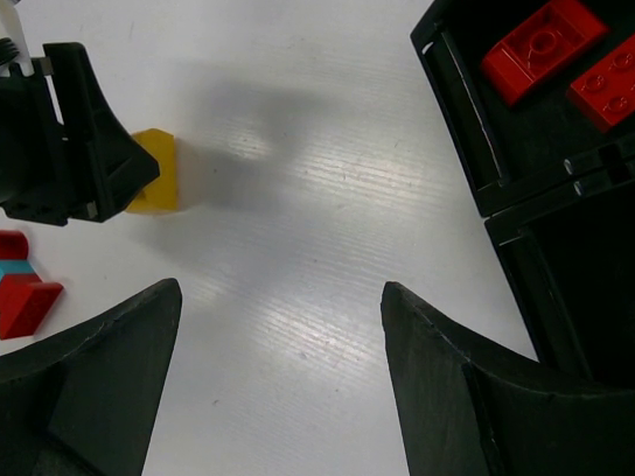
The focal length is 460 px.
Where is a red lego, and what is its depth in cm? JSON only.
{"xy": [562, 30], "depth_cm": 25.0}
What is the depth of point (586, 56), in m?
0.259
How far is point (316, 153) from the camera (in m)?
0.327
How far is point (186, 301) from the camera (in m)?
0.365
